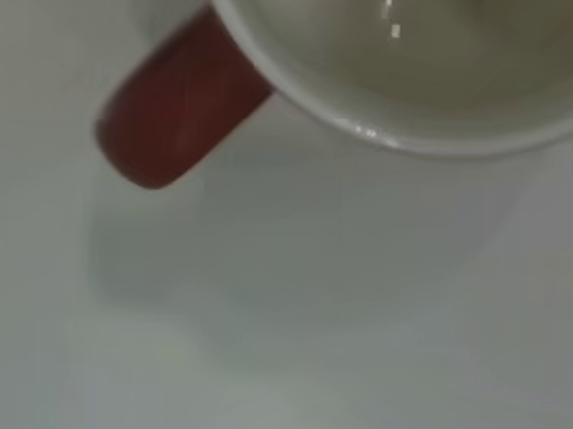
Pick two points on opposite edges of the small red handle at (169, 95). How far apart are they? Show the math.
Physical size ≈ 2.0 cm
Edges: (140, 64), (215, 145)
Apparent size = √((215 − 140)² + (145 − 64)²) = 110 px
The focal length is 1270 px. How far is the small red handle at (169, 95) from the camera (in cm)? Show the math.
Depth = focal length × physical size / apparent size = 1270 × 2.0 / 110 = 23.1 cm
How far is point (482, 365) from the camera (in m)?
0.31
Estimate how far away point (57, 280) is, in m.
0.32
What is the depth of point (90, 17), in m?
0.29
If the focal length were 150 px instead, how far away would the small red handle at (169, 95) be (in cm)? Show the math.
Depth = focal length × physical size / apparent size = 150 × 2.0 / 110 = 2.7 cm
